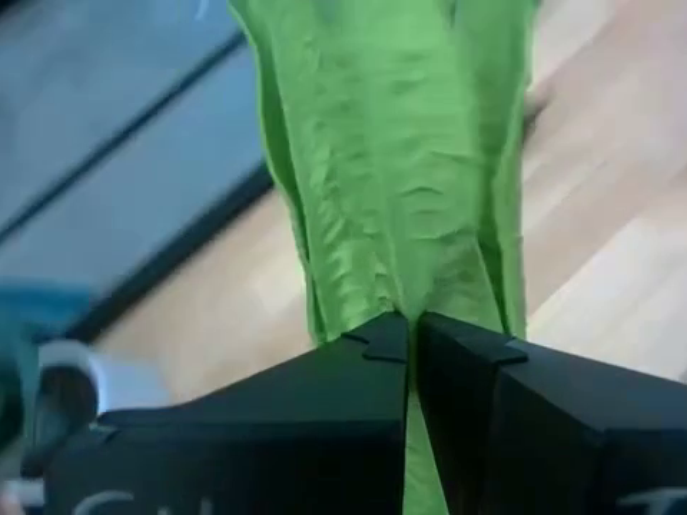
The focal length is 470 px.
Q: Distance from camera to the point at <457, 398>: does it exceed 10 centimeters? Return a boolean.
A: false
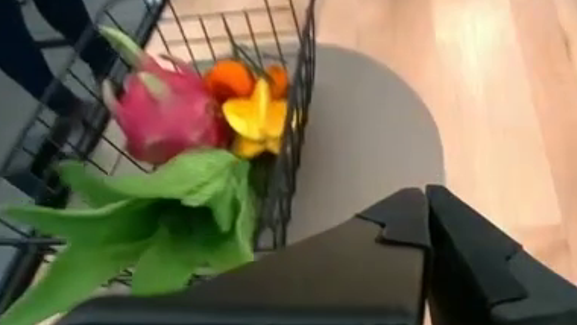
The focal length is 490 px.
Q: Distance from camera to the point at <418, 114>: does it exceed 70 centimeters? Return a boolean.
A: false
